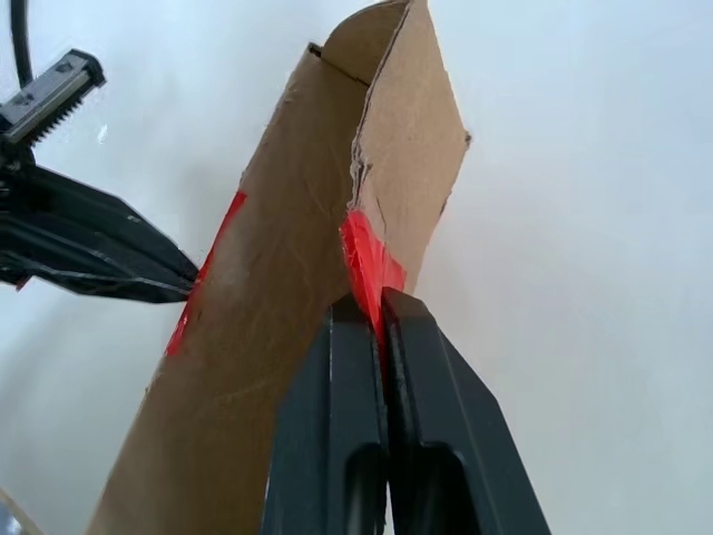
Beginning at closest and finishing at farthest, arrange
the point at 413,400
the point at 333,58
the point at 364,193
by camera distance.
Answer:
1. the point at 413,400
2. the point at 364,193
3. the point at 333,58

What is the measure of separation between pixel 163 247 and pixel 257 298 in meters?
0.042

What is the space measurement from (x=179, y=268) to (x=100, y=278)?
0.023 metres

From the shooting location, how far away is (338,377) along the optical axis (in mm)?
64

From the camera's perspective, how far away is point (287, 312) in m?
0.124

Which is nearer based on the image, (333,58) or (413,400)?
(413,400)

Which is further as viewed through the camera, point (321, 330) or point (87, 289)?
point (87, 289)

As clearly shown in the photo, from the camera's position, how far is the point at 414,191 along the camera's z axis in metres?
0.128

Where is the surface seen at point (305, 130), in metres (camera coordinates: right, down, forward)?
(-0.013, -0.041, 0.134)

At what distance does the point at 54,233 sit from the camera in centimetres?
13.8

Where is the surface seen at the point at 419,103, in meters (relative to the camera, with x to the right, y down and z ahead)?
(0.019, -0.045, 0.121)

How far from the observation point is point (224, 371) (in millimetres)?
121

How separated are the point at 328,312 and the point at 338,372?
1.5 cm

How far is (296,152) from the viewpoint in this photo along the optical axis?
0.436ft

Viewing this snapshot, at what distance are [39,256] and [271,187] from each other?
0.077 meters

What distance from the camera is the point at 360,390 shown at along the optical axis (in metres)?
0.063

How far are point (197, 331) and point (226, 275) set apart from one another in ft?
0.058

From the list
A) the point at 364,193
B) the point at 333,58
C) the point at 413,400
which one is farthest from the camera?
the point at 333,58

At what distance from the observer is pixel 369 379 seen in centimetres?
6.4

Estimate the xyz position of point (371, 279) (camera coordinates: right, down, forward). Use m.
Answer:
(0.004, 0.002, 0.079)

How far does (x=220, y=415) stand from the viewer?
0.118m

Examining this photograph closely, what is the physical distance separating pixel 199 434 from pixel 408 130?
0.098 metres

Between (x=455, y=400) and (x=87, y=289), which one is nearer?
(x=455, y=400)
